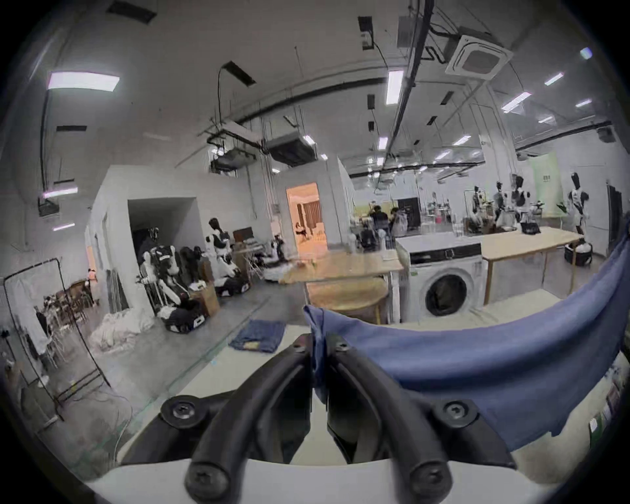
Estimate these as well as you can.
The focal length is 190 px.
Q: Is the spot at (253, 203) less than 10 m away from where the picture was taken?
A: Yes.
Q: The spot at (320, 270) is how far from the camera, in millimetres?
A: 1559
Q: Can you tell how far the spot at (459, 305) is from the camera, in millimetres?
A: 1118
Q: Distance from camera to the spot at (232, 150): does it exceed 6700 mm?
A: No.
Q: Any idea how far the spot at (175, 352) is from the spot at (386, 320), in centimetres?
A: 243
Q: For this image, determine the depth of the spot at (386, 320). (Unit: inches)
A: 63
